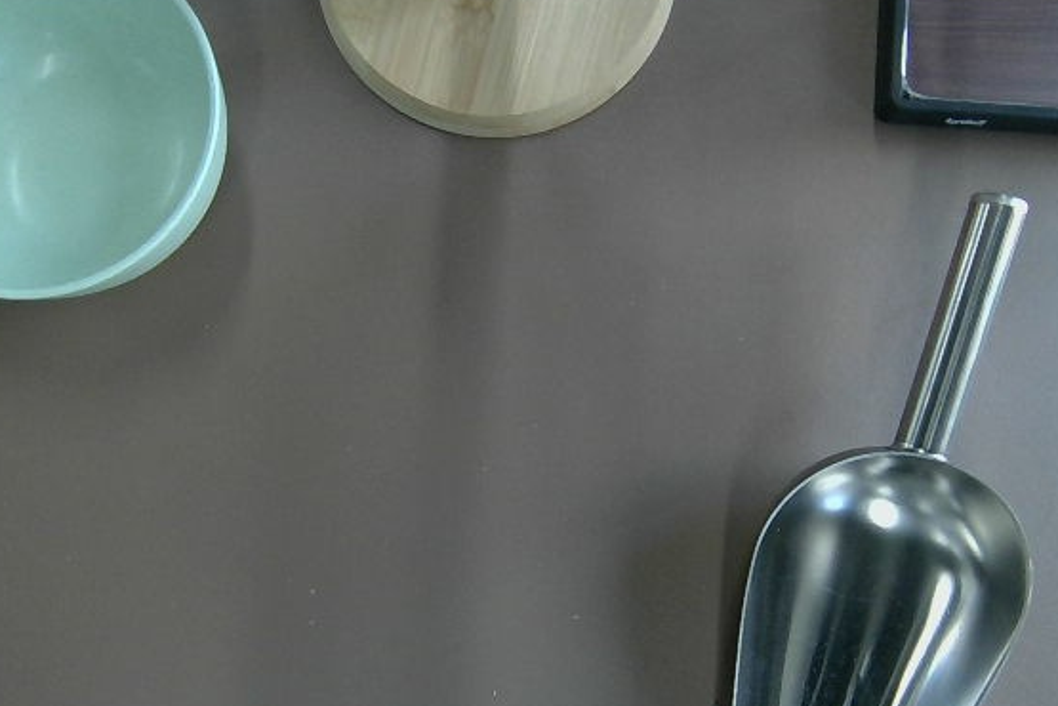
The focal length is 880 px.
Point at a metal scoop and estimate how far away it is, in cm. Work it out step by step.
Location: (889, 584)
Edge pixels: (820, 466), (1030, 571)
Apparent size = sqrt((1030 - 820)**2 + (571 - 466)**2) = 235 px
Actual size ~ 8.0 cm
Depth = focal length * actual size / apparent size = 880 * 8.0 / 235 = 30.0 cm
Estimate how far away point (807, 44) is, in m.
0.37
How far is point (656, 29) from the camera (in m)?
0.36
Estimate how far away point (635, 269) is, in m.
0.36
